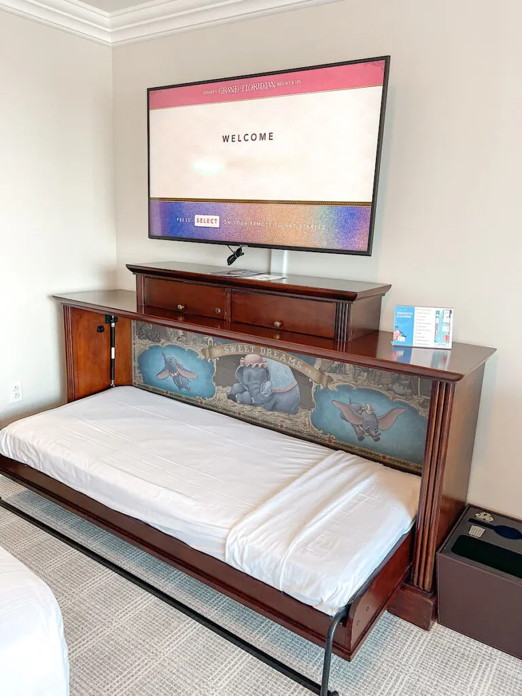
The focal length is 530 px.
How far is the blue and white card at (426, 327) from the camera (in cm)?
199.8
